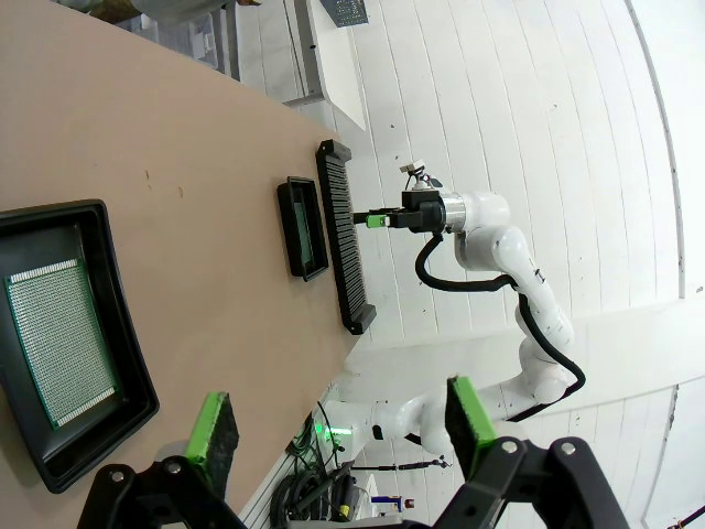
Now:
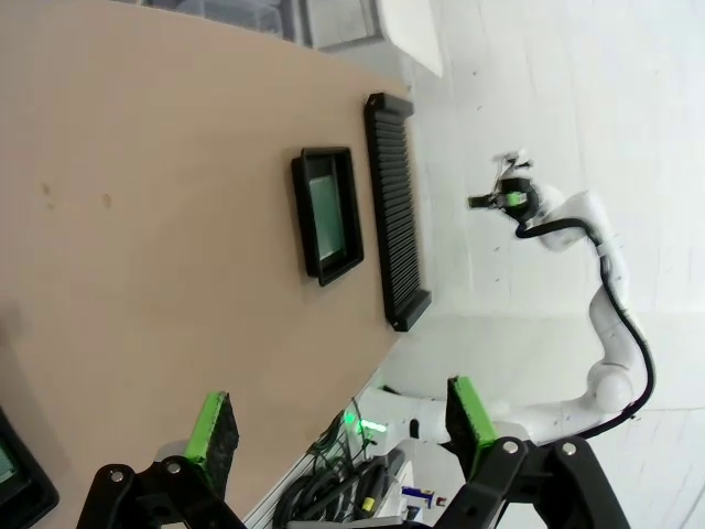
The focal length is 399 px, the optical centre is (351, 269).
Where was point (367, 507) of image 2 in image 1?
[344, 513]
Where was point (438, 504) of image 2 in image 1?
[407, 506]
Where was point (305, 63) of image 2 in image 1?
[276, 113]
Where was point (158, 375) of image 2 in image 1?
[209, 328]
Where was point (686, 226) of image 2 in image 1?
[593, 238]
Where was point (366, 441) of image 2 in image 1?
[335, 446]
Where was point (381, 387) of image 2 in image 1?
[339, 400]
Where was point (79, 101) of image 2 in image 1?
[163, 119]
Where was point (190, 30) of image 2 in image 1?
[217, 82]
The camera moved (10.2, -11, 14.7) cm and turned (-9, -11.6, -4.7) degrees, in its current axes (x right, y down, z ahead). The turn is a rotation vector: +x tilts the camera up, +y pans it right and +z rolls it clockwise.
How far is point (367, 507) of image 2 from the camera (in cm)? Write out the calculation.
In image 1: (344, 513)
Lens distortion: too large to triangulate
Depth ≈ 100.8 cm
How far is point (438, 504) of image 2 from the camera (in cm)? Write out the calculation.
In image 1: (407, 506)
Lens distortion: too large to triangulate
Depth ≈ 115.7 cm
